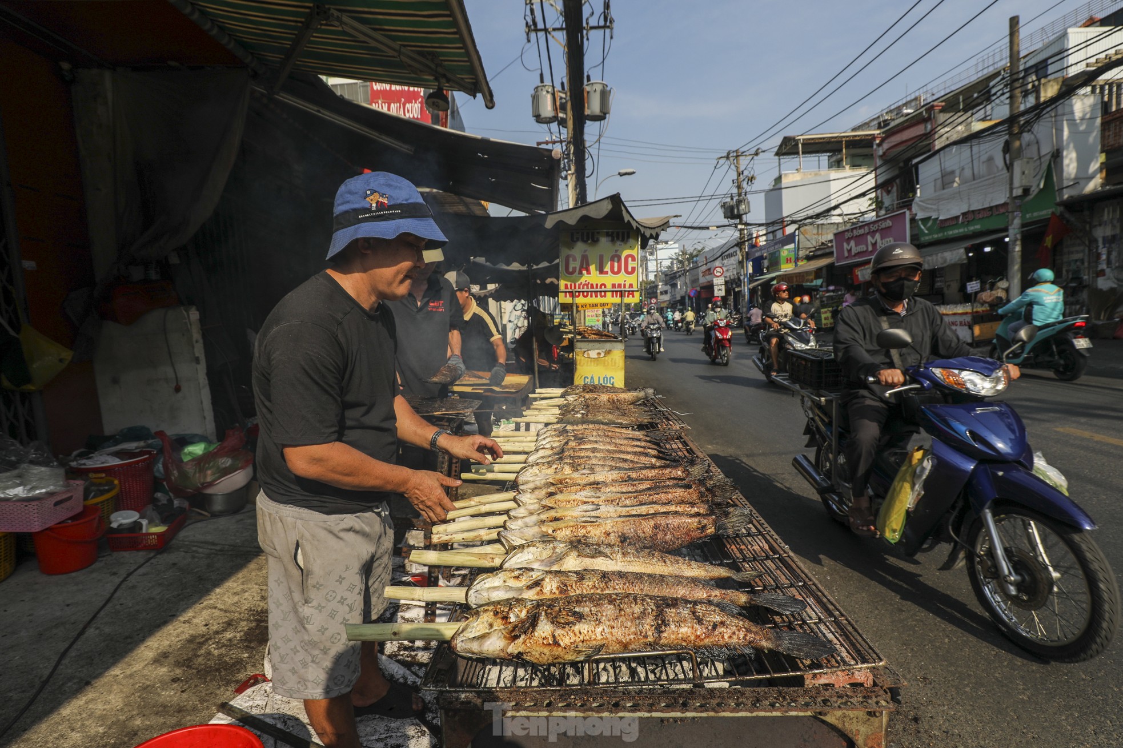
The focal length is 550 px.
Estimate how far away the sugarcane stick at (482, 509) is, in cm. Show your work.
Edge pixels: (446, 515), (516, 503)
Physical size ≈ 35.0 cm
Apparent size = √((516 − 446)² + (515 − 503)²) = 71 px
Depth = focal length × physical size ÷ apparent size = 550 × 35.0 ÷ 71 = 271.1 cm
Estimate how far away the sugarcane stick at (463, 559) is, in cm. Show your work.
Edge pixels: (409, 556), (502, 561)
Physical size ≈ 37.8 cm
Apparent size = √((502 − 409)² + (561 − 556)²) = 93 px
Depth = focal length × physical size ÷ apparent size = 550 × 37.8 ÷ 93 = 223.5 cm
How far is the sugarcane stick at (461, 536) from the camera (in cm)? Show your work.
Edge pixels: (431, 539), (498, 533)
Physical size ≈ 30.2 cm
Apparent size = √((498 − 431)² + (539 − 533)²) = 67 px
Depth = focal length × physical size ÷ apparent size = 550 × 30.2 ÷ 67 = 247.9 cm
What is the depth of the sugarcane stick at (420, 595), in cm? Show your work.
Edge pixels: (384, 593), (466, 595)
Physical size ≈ 29.9 cm
Apparent size = √((466 − 384)² + (595 − 593)²) = 82 px
Depth = focal length × physical size ÷ apparent size = 550 × 29.9 ÷ 82 = 200.5 cm
